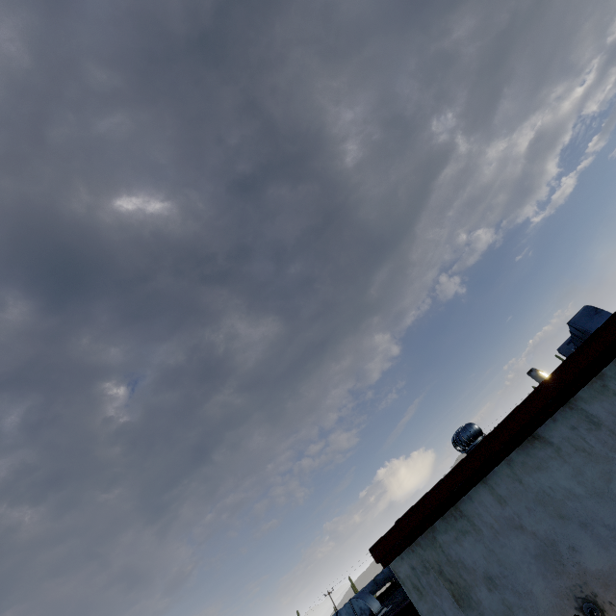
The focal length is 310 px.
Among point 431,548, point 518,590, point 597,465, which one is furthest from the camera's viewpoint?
point 431,548

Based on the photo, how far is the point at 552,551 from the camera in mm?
2990

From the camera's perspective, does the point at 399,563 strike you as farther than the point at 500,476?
Yes

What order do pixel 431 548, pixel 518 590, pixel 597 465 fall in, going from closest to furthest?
pixel 597 465 → pixel 518 590 → pixel 431 548

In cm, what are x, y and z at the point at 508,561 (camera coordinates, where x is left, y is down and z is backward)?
(-208, 263, -319)

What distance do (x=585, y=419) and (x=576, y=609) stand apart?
171 centimetres

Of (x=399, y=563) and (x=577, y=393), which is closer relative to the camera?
(x=577, y=393)

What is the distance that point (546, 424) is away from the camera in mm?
3197

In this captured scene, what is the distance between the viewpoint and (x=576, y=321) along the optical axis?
5.19m

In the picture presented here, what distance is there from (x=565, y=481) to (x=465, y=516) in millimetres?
1106

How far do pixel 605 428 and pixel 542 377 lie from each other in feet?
54.5

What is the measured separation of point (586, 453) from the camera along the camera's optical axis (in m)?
2.96

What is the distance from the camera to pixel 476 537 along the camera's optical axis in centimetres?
340

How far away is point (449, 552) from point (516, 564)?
2.18ft

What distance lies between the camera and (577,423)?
120 inches

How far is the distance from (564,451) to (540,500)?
1.84 ft

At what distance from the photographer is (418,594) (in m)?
3.68

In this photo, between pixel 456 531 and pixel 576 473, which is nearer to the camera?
pixel 576 473

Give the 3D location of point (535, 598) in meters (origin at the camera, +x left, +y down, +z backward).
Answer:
(-2.22, 2.83, -3.01)

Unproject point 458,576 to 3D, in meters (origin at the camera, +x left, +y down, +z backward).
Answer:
(-1.69, 3.00, -3.45)

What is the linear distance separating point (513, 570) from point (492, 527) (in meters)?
0.37

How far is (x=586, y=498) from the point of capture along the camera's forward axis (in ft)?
9.54

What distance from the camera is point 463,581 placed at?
3410 millimetres
